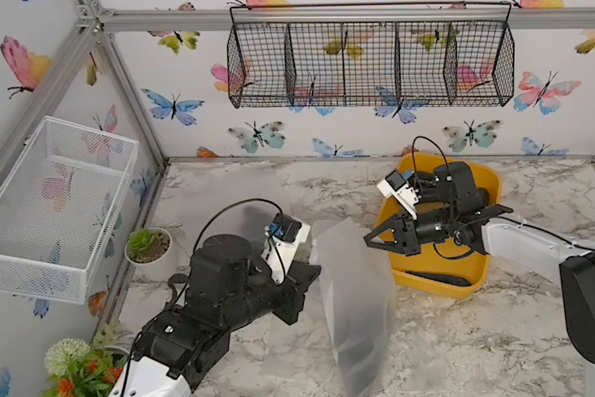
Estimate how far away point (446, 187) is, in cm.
79.7
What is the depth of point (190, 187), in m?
1.181
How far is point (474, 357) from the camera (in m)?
0.905
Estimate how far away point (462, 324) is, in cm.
94.3
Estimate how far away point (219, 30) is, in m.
0.941
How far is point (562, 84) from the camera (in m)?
1.112
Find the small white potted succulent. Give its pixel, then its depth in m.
(145, 250), 0.947 m
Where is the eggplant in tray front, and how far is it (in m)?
(460, 282), 0.961 m
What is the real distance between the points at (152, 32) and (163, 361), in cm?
75.8
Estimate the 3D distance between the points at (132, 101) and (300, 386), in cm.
74.8
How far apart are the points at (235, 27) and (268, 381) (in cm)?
69.0
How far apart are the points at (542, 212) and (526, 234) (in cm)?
51.0
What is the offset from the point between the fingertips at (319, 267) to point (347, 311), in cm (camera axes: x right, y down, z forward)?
4.3, 7.9, 4.3
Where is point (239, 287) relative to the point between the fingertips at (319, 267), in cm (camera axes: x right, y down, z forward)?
-8.3, 0.1, -16.5
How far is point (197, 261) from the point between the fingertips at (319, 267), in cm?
23.9
